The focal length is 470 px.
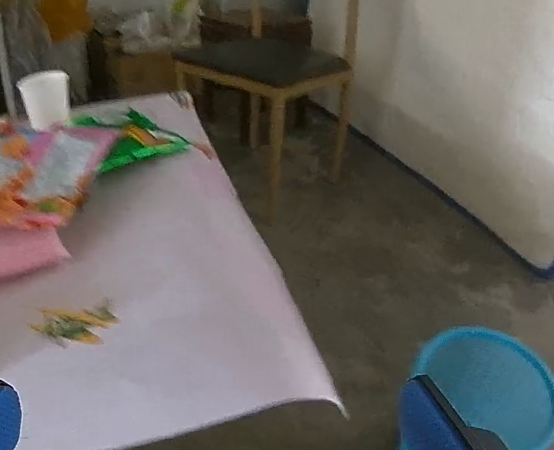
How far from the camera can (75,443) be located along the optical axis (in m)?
0.237

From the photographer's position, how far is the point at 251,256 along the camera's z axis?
1.337 ft

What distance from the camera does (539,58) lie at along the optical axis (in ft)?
3.414

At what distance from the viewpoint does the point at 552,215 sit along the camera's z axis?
43.47 inches

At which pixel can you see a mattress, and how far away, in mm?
[489,8], 1136 mm

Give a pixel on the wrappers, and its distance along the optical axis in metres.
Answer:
[17, 176], 0.400 metres

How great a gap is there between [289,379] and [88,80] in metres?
2.011

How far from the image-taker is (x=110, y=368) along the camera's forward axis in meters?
0.288

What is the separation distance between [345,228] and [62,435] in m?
1.097

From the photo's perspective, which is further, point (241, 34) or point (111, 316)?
point (241, 34)

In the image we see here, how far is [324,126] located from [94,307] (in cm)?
162.7

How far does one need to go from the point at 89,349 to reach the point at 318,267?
0.866m

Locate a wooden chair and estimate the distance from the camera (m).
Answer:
(276, 69), 1.143 m

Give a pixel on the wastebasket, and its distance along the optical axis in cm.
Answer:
[493, 381], 68.9 cm

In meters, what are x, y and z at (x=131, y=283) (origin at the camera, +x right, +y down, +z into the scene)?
(-0.116, 0.047, 0.359)

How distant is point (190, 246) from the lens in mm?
406

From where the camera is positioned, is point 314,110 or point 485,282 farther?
point 314,110

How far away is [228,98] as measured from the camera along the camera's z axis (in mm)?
1858

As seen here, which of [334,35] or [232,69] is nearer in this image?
[232,69]

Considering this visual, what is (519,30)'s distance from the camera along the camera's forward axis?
42.19 inches

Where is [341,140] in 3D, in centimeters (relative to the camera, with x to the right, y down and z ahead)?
(20.1, -25.8, 140.6)
